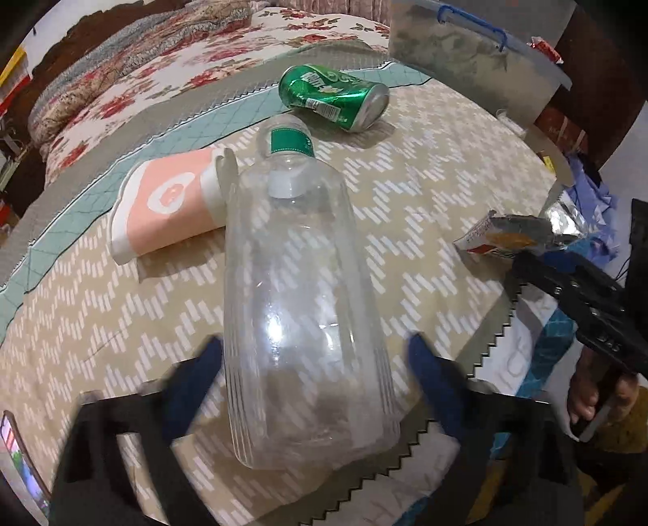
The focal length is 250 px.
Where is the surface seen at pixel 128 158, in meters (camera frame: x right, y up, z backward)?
(-0.232, 0.140, -0.213)

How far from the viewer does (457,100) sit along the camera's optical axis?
0.30 meters

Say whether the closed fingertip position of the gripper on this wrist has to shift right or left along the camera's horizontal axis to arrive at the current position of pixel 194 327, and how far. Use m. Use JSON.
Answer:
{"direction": "left", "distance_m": 0.076}

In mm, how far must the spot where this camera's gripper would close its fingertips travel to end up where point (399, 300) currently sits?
59

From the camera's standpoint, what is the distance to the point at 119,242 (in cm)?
11.9

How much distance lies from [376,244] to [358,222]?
0.069 feet

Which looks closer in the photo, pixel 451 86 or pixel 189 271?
pixel 189 271

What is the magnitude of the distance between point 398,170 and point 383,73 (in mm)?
289

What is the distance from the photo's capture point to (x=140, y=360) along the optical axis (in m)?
0.13

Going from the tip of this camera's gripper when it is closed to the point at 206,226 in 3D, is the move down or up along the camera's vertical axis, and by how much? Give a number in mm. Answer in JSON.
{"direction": "up", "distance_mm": 63}

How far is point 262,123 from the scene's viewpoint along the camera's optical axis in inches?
9.02

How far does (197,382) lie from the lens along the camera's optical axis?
0.08 meters

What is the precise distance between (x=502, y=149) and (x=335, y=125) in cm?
24.5

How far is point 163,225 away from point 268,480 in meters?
0.16

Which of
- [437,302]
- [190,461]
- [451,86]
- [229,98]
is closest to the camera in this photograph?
[190,461]

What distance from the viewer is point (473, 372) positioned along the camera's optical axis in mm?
135

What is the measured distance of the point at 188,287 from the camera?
148mm

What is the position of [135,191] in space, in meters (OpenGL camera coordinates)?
(-0.127, 0.057, -0.131)

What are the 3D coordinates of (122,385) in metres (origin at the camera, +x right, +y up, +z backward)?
(-0.132, -0.076, -0.117)

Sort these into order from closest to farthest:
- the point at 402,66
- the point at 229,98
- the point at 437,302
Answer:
the point at 437,302 < the point at 229,98 < the point at 402,66

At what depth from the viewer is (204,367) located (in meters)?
0.09

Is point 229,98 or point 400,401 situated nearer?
point 400,401

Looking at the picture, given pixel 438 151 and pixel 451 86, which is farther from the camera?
pixel 451 86

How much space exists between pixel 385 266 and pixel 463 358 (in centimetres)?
8.4

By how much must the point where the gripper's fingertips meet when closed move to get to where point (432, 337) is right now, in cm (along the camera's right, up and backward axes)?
(7.2, -0.6, -1.3)

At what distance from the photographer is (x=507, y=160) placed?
0.776 feet

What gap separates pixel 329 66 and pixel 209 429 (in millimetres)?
510
